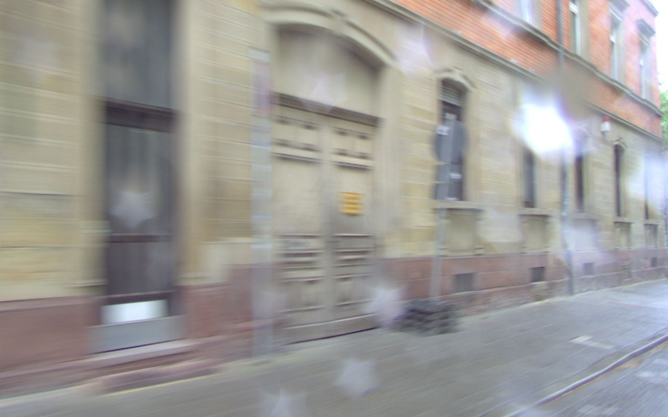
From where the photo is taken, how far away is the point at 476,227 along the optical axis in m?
9.55

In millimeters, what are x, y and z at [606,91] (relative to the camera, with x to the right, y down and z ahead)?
(7211, -2996, 15318)

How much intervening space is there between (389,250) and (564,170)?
267 inches

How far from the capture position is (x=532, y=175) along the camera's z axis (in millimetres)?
12052

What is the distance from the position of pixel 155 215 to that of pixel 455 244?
18.1 feet

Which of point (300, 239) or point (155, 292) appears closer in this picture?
point (155, 292)

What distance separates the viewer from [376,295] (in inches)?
302

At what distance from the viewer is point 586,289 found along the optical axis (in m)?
13.2

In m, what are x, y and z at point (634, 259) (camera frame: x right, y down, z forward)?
(8.50, 1.43, 16.29)

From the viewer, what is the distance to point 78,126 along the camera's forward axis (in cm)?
429

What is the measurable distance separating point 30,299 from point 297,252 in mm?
3303

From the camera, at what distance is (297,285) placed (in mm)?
6521

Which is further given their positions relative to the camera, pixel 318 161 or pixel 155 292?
pixel 318 161

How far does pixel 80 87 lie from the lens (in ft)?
14.3

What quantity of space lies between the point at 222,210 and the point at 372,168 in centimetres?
297

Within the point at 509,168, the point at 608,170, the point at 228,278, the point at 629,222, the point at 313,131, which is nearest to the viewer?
the point at 228,278

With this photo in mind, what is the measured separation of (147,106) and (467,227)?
6.13 m

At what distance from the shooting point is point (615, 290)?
1362 cm

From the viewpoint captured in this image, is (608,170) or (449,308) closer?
(449,308)

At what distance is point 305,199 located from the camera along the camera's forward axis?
6746mm

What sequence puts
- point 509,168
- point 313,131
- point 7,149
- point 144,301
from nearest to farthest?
point 7,149
point 144,301
point 313,131
point 509,168

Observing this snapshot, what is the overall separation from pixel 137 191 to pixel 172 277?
2.98 feet

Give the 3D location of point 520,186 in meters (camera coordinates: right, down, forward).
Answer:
(3.61, -0.40, 10.93)
